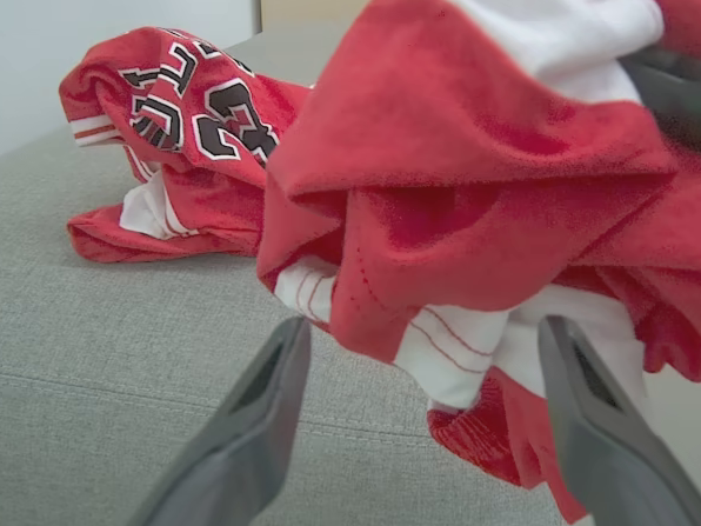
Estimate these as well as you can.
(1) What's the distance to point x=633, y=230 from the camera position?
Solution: 4.3 inches
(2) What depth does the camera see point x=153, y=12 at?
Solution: 38.7 inches
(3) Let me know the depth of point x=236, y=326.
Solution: 14.0 inches
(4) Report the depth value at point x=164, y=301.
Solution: 14.4 inches
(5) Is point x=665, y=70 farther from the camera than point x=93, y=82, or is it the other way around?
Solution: point x=93, y=82
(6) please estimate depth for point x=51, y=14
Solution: 29.8 inches
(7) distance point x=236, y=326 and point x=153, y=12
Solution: 31.9 inches
